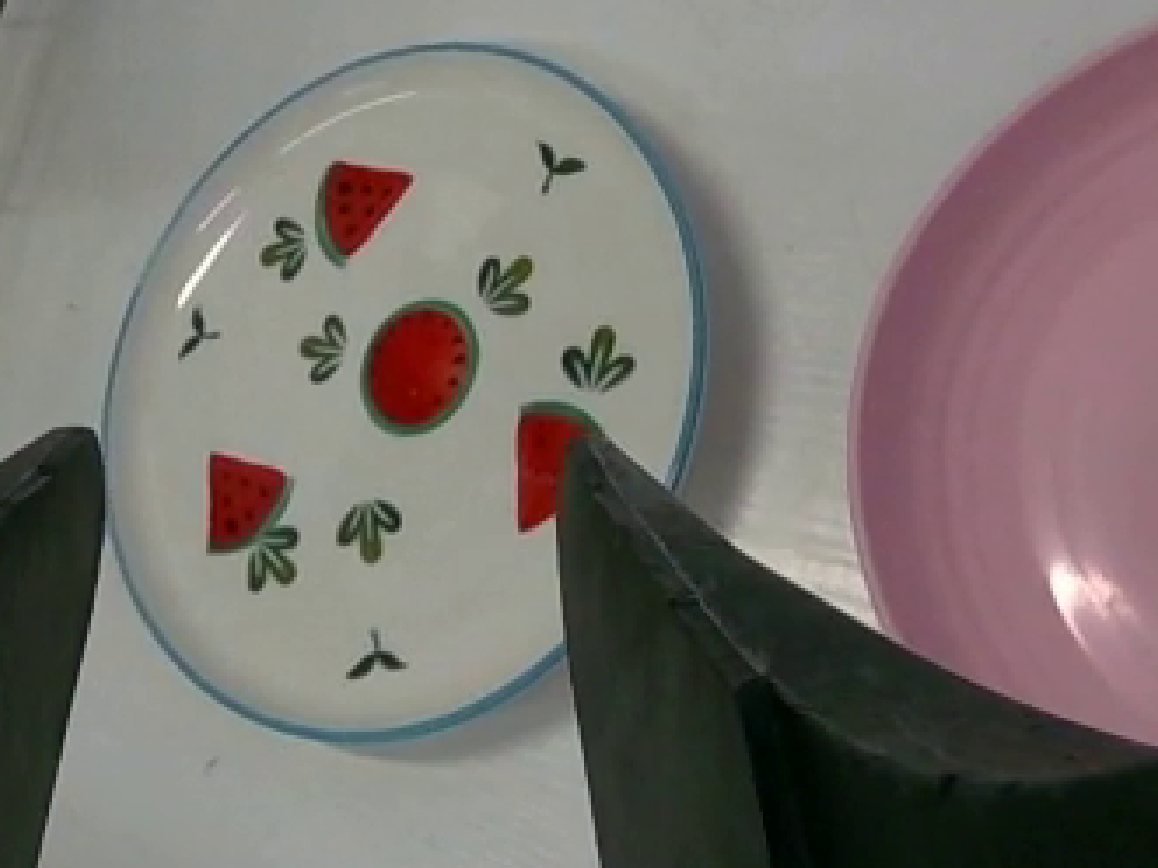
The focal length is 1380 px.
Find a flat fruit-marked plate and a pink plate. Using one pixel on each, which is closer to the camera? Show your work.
Flat fruit-marked plate: at (400, 376), depth ≈ 40.5 cm
Pink plate: at (1152, 369), depth ≈ 29.7 cm
Depths: 29.7 < 40.5
Closer to the camera: pink plate
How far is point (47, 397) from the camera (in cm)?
49.9
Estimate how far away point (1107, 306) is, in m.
0.306
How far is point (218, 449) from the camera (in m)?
0.435
